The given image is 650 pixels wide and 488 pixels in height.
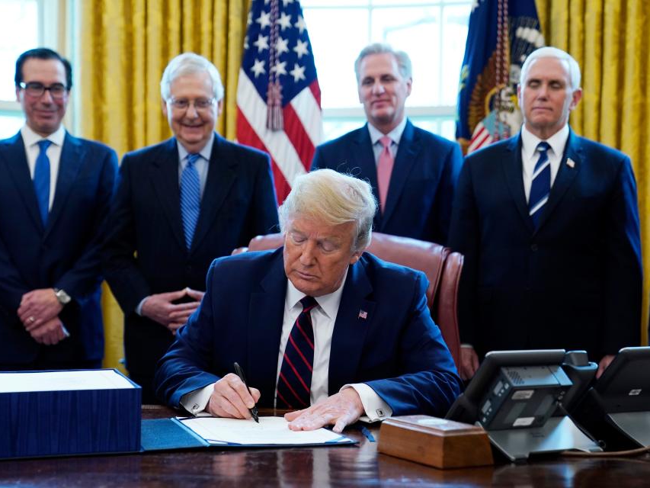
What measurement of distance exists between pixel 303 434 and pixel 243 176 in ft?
6.74

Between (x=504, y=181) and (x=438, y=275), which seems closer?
(x=438, y=275)

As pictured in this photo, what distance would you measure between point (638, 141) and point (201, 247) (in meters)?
2.64

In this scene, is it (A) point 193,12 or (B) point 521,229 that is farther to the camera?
(A) point 193,12

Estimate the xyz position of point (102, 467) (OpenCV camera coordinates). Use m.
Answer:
(-0.45, 0.45, 1.77)

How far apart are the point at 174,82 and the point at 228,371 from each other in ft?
5.70

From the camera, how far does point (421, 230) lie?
3967 mm

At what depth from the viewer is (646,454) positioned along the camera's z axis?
2.07 m

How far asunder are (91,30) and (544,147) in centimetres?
294

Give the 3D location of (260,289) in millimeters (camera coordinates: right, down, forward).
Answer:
(-201, 141, 2740)

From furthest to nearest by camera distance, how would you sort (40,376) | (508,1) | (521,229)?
(508,1)
(521,229)
(40,376)

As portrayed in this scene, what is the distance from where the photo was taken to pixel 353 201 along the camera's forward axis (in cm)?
256

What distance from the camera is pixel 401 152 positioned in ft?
13.3

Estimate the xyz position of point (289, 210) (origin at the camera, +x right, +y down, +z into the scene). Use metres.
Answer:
(-0.10, -0.10, 2.58)

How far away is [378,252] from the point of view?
3.06m

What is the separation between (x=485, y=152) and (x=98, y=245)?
5.92 ft

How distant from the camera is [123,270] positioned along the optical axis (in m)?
3.89

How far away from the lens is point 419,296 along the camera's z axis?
2.75 meters

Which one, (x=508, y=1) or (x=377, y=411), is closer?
(x=377, y=411)

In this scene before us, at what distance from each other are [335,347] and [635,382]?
86 cm

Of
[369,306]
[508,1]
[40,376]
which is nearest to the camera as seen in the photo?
[40,376]

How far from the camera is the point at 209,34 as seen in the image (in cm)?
537

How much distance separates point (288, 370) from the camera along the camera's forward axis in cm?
264
